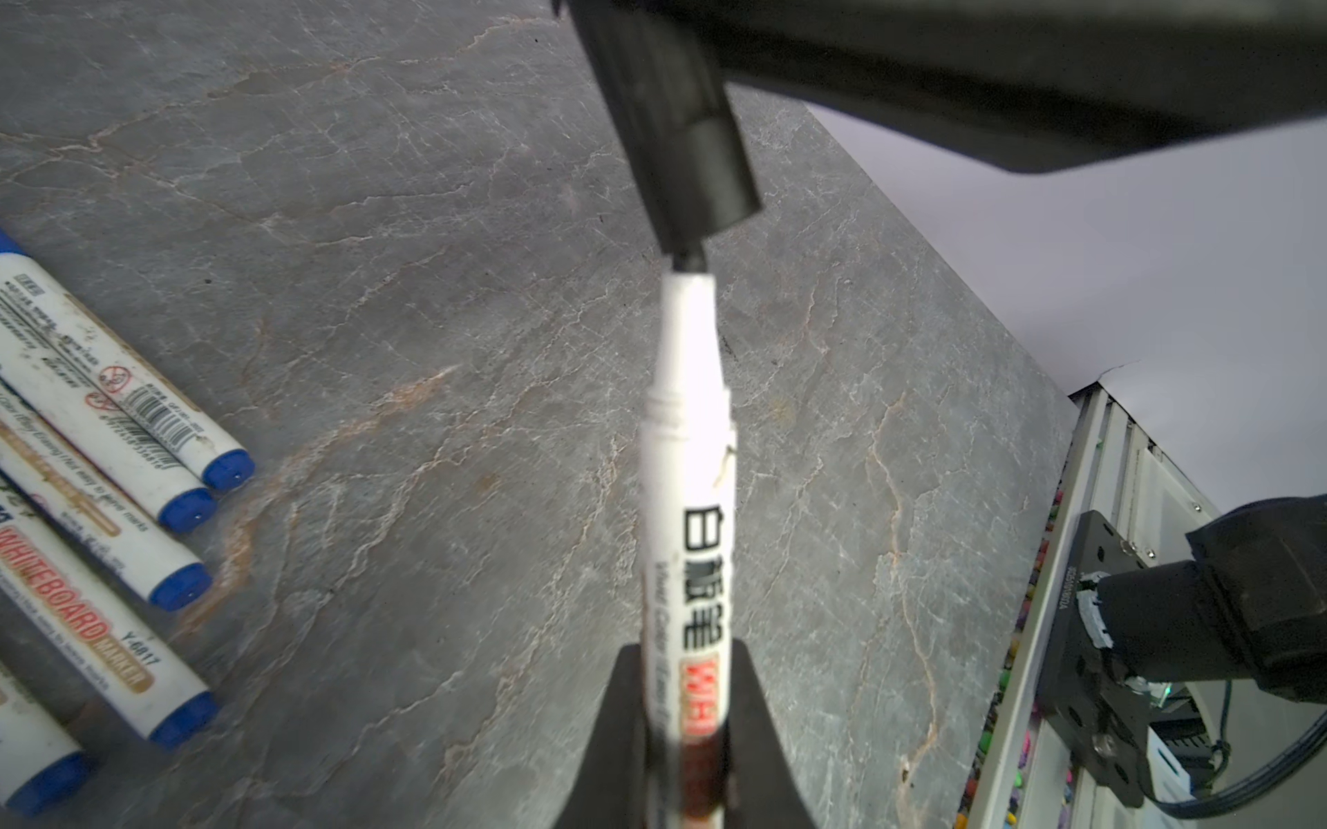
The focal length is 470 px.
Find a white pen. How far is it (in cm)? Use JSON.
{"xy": [688, 436], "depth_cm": 5.8}
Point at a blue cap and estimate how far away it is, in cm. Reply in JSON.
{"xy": [195, 712], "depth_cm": 13.0}
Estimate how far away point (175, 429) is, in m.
0.153
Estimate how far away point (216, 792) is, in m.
0.131
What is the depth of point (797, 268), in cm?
37.6
